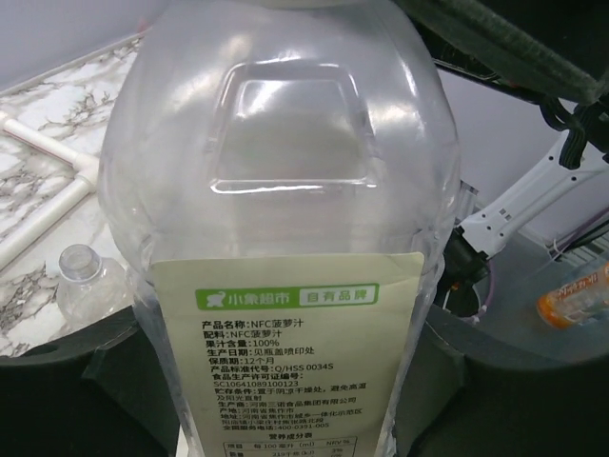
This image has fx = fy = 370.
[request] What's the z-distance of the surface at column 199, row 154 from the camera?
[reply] Approximately 7.1 centimeters.
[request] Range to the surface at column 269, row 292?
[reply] Approximately 7.4 centimeters.
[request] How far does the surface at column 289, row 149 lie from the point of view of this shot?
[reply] Approximately 7.3 centimeters.
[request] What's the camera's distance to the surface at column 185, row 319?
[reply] Approximately 7.6 centimeters.
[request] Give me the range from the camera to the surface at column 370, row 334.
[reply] Approximately 8.0 centimeters.
